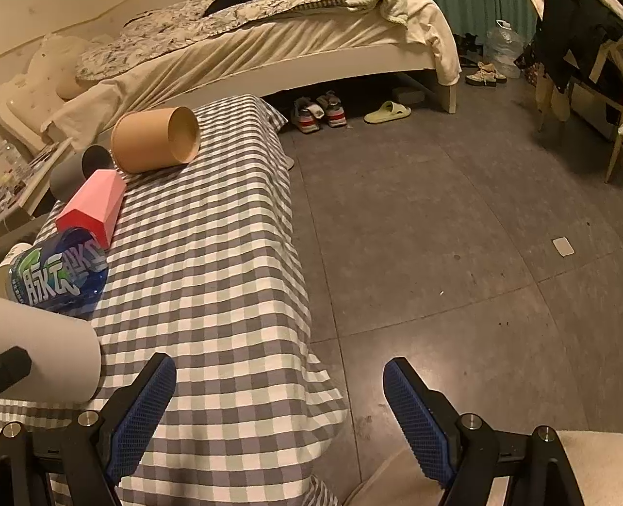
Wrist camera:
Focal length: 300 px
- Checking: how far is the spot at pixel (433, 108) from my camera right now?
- 134.1 cm
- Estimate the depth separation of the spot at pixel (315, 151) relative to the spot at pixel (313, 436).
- 106.5 cm
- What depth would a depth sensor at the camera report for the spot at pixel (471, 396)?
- 54.6 cm
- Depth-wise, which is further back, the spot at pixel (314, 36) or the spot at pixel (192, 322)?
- the spot at pixel (314, 36)
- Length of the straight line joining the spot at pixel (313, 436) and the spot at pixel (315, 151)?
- 119.1 cm
